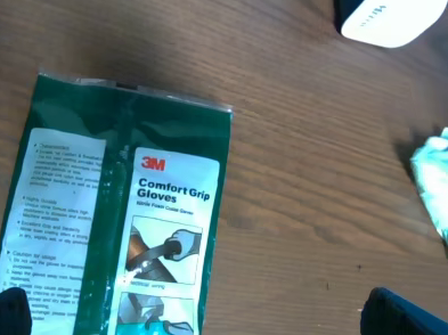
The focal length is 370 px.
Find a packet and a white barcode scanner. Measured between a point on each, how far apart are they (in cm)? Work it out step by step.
Packet: at (107, 243), depth: about 23.1 cm
White barcode scanner: at (391, 1), depth: about 33.0 cm
Gap in the image plane: about 30.5 cm
Depth gap = 33.0 - 23.1 = 9.9 cm
Distance = sqrt(gap in the image plane^2 + depth gap^2) = sqrt(30.5^2 + 9.9^2) = 32.1 cm
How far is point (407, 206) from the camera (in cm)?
35.6
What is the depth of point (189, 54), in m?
0.305
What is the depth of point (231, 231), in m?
0.285
